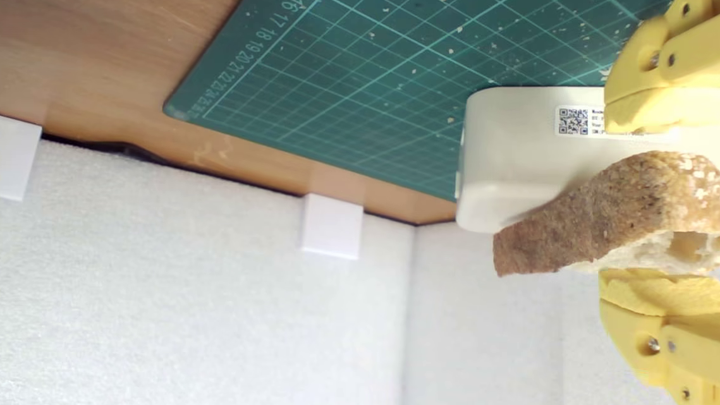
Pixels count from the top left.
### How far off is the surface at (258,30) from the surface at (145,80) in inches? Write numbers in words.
four inches

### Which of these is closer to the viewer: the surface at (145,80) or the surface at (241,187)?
the surface at (145,80)

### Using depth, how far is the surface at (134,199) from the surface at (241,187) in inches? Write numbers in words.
four inches

